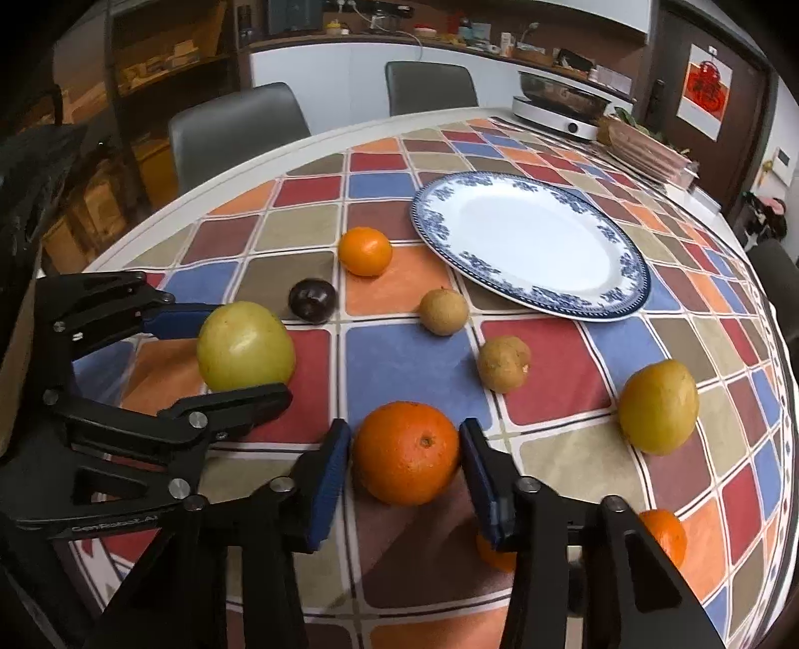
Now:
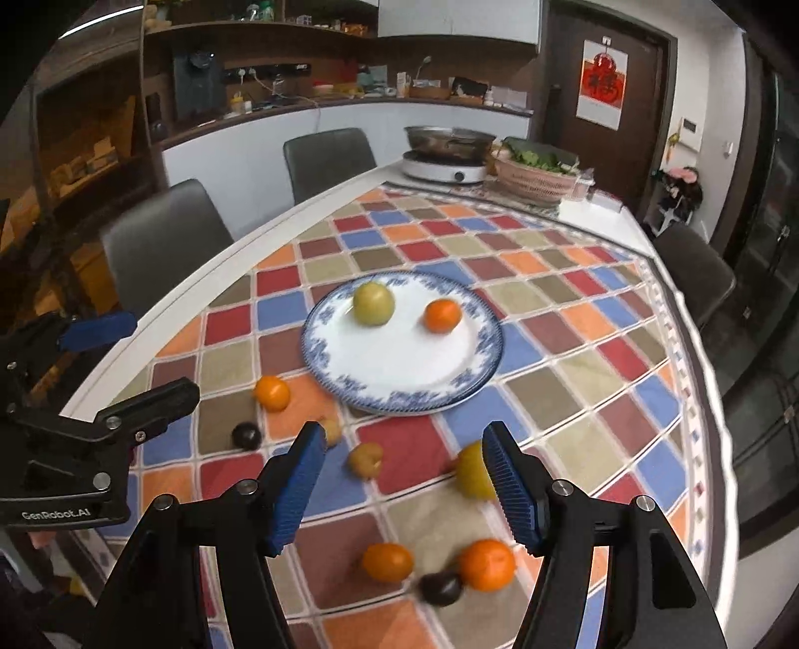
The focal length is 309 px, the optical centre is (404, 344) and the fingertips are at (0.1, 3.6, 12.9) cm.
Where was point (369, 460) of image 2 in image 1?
[515, 359]
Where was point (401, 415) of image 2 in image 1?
[549, 315]
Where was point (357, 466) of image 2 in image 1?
[496, 364]
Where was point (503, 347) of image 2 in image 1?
[649, 279]
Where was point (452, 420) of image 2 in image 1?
[602, 342]
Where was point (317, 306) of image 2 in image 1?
[431, 184]
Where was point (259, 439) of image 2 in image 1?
[330, 308]
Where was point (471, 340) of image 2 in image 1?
[614, 261]
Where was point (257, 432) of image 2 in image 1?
[331, 293]
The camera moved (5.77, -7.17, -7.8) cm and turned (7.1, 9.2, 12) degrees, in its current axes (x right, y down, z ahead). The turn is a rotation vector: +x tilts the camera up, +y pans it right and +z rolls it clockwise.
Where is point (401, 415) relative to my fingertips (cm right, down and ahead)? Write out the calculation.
Match in image 1: (549, 315)
Lens distortion: too large to triangulate
Depth ≈ 25.8 cm
Right of the camera ≈ -0.2 cm
Down from the camera ≈ 6.1 cm
From the fingertips = (right, down, depth) − fingertips = (-0.2, 6.1, 25.8) − (0.1, 3.6, 12.9) = (-0.3, 2.5, 12.9) cm
If I closed now, would that point be between the fingertips? no
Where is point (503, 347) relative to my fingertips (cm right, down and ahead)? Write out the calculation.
Match in image 1: (649, 279)
Lens distortion: too large to triangulate
Depth ≈ 31.3 cm
Right of the camera ≈ 10.5 cm
Down from the camera ≈ 0.3 cm
From the fingertips = (right, down, depth) − fingertips = (10.5, 0.3, 31.3) − (0.1, 3.6, 12.9) = (10.4, -3.3, 18.4) cm
If I closed now, would that point be between the fingertips? no
